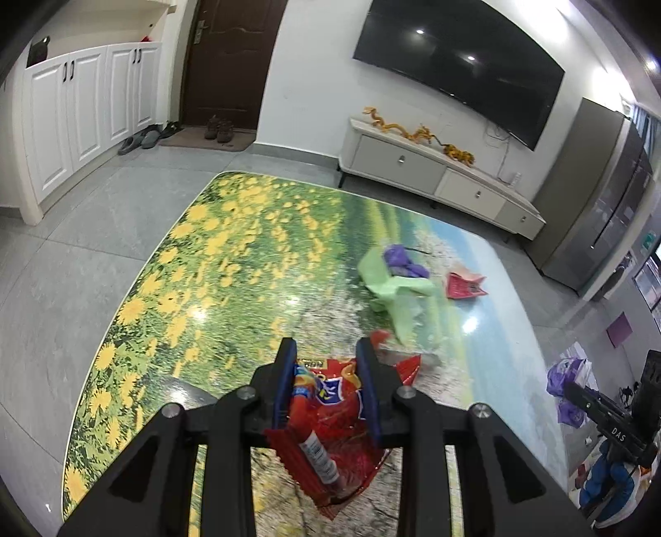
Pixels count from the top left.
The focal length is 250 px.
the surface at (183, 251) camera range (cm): 26.6
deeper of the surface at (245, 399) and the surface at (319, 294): surface at (319, 294)
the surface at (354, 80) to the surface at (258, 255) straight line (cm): 156.5
